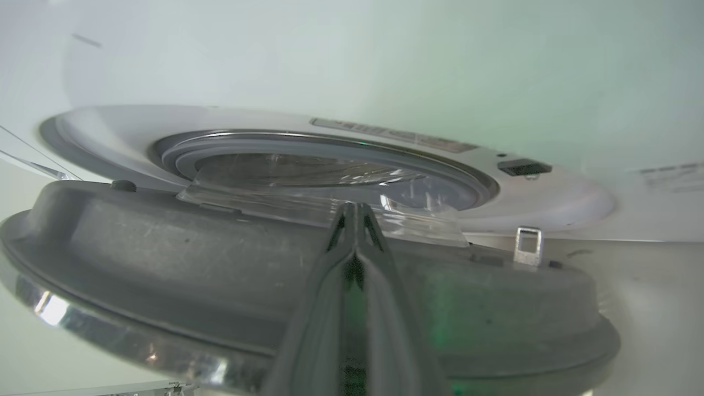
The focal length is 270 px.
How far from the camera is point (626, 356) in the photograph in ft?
1.398

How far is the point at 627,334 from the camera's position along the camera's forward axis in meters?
0.430

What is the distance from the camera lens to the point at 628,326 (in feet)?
1.418

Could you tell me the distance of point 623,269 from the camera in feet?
1.476

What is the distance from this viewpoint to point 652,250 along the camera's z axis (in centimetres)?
42.5

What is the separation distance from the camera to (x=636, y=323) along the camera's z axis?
424 mm

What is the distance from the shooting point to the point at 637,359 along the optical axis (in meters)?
0.414
